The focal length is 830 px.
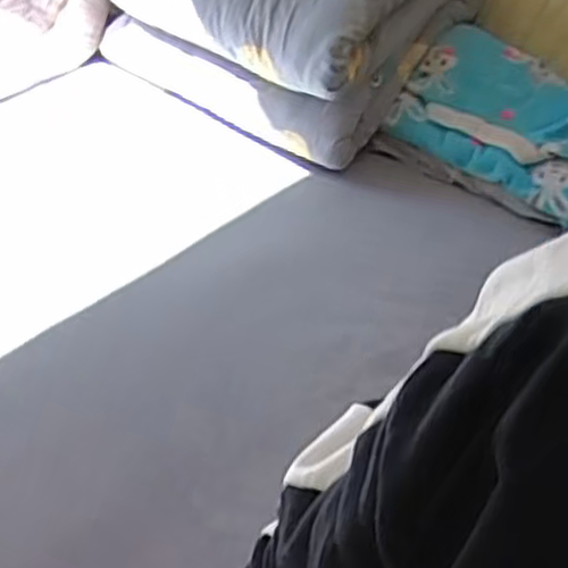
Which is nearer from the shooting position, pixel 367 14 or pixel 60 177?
pixel 367 14

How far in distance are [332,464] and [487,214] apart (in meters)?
1.10

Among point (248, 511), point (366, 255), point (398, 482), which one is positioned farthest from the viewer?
point (366, 255)

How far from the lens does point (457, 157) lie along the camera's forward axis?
1471mm

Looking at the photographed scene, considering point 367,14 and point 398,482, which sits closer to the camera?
point 398,482

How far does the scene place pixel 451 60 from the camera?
1.50 m

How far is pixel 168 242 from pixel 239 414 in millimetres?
799

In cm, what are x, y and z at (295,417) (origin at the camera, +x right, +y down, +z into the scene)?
(1.5, 18.3, 115.4)

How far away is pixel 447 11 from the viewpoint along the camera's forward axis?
1513 millimetres

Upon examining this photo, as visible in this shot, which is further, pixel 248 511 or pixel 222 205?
pixel 222 205

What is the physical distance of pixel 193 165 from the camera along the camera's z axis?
5.690ft

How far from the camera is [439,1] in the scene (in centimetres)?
148.1

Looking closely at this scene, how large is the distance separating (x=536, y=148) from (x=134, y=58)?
2.782 feet

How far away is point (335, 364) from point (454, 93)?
0.56m

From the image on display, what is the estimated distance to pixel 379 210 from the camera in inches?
56.12

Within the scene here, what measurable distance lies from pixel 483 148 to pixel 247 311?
1.641 feet

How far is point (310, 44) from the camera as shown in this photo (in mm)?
1337

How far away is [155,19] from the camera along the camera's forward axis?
1.62m

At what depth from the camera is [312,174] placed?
4.949ft

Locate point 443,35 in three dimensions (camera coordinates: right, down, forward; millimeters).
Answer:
(288, -451, 1524)

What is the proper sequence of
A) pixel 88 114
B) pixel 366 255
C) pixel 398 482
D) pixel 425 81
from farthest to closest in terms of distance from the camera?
1. pixel 88 114
2. pixel 425 81
3. pixel 366 255
4. pixel 398 482

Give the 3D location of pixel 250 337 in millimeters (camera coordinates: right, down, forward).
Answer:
(-50, 80, 1231)

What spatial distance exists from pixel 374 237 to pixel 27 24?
3.436ft
